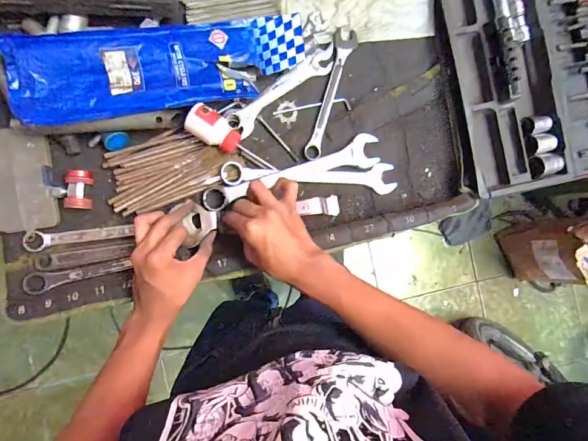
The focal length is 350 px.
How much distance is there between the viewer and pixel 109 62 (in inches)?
16.75

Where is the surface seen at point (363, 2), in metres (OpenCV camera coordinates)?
(0.099, -0.312, 0.504)

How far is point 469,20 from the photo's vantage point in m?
0.53

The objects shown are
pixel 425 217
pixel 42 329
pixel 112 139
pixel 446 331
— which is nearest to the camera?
pixel 446 331

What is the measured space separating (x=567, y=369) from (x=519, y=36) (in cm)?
131.5

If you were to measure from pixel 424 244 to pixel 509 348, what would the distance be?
46.0 cm

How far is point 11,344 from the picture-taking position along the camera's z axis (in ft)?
3.64

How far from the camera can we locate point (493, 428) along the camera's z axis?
0.30 m

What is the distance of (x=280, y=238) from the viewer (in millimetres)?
407

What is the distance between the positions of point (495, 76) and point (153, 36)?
1.571 ft

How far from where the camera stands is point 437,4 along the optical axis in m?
0.51

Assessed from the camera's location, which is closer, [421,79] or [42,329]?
[421,79]

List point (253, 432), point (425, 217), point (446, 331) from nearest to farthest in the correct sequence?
point (253, 432), point (446, 331), point (425, 217)

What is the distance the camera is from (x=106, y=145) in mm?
452

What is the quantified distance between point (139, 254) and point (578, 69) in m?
0.69

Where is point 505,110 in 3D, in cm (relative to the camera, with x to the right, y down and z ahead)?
(31.8, -16.5, 52.9)

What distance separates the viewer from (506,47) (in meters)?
0.50

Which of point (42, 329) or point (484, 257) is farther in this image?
point (484, 257)

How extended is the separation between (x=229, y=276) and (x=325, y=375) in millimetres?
234

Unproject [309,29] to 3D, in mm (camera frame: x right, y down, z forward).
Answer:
(22, -267, 491)

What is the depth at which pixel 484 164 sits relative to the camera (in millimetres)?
547

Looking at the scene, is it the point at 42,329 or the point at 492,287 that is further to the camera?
the point at 492,287

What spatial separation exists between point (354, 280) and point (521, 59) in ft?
1.48
